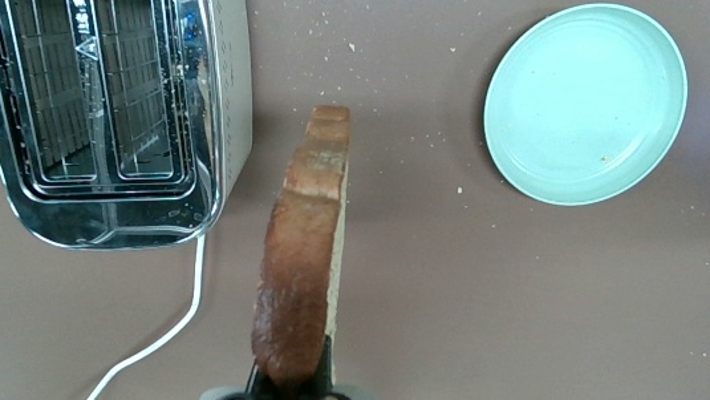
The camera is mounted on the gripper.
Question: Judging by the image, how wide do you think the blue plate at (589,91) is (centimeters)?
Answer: About 19.9 cm across.

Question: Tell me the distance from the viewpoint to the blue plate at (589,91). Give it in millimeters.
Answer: The camera is 512 mm from the blue plate at (589,91).

